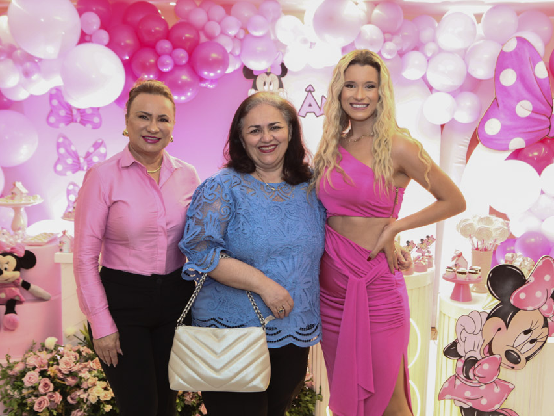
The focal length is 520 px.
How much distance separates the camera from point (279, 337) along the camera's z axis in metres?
1.74

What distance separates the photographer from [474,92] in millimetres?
4361

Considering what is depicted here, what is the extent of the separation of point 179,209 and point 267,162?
0.39m

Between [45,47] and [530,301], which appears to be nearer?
[530,301]

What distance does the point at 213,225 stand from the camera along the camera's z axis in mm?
1691

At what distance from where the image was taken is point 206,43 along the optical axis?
3.74 meters

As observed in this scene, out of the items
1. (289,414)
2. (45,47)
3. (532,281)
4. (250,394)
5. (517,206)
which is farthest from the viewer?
(517,206)

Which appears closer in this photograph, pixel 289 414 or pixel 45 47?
pixel 289 414

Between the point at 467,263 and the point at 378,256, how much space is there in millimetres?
1257

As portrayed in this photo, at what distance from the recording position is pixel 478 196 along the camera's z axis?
4011 mm

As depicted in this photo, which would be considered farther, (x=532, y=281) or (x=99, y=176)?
(x=532, y=281)

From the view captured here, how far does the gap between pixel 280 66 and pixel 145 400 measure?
3.03 m

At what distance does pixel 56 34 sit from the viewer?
324 cm

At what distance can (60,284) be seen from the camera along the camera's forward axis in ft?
11.0

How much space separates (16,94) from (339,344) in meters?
3.25

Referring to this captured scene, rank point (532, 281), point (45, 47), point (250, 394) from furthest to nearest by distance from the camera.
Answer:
point (45, 47)
point (532, 281)
point (250, 394)

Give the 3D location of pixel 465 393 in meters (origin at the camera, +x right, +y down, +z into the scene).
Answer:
(0.92, 0.91, 2.51)

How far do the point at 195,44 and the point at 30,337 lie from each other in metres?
2.26

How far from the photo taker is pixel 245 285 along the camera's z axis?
1.68 metres

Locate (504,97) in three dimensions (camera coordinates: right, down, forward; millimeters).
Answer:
(1674, -810, 3773)

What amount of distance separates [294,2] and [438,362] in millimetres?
3018

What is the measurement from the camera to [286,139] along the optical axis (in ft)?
5.92

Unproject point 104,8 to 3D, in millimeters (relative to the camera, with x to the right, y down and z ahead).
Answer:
(-1246, -1447, 3751)
